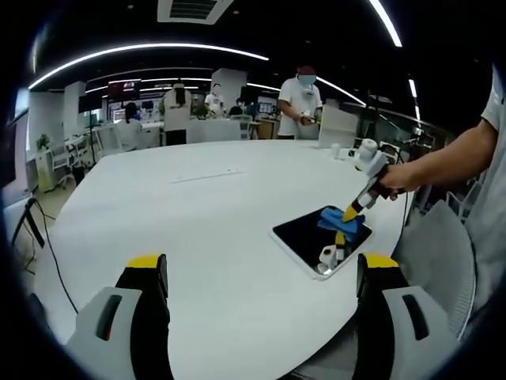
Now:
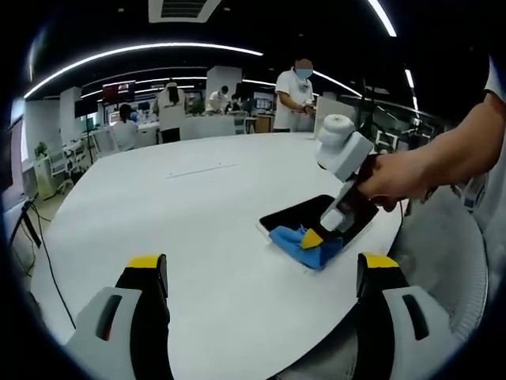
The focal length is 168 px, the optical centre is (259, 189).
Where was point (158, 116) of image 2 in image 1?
[163, 116]
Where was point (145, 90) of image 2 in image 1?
[149, 89]
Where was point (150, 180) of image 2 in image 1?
[159, 184]
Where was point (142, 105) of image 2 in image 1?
[146, 104]
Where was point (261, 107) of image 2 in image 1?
[264, 111]
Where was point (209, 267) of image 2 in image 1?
[227, 274]
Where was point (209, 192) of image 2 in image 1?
[221, 199]
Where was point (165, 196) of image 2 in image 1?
[176, 201]
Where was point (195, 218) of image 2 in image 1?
[209, 225]
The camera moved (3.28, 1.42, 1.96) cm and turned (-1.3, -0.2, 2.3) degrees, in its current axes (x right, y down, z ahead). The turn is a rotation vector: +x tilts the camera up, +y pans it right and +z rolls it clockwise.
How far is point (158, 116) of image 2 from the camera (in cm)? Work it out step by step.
Match in image 1: (163, 116)
Lens distortion: too large to triangulate
Estimated depth ≈ 162.7 cm
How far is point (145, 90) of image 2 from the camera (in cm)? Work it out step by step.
Match in image 1: (149, 89)
Lens distortion: too large to triangulate
Estimated depth ≈ 403.0 cm
